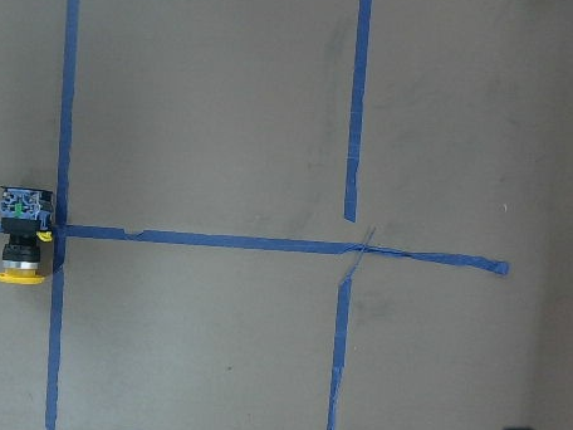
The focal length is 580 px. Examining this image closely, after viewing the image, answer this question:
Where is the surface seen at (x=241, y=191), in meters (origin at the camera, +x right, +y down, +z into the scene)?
(-0.038, -0.019, 0.492)

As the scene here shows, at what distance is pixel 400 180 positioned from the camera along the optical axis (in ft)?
1.609

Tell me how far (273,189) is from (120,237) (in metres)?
0.136

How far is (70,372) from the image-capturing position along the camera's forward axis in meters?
0.492

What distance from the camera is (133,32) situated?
49.3 cm

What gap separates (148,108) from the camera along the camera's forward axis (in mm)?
493

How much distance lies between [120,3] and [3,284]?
10.20 inches

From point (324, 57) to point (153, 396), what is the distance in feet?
1.053

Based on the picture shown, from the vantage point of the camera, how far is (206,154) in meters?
0.492

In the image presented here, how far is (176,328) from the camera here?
49.2 cm

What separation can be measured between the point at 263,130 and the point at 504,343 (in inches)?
10.64

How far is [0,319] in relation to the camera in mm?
494

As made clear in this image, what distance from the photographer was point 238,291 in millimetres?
492

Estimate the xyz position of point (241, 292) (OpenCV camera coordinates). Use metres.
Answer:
(-0.038, 0.065, 0.492)

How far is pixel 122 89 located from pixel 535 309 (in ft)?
1.289

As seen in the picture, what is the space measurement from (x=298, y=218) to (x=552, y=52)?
25.0 centimetres

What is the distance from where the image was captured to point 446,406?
0.489m

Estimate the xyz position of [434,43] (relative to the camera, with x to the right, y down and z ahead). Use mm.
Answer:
(122, -142, 490)
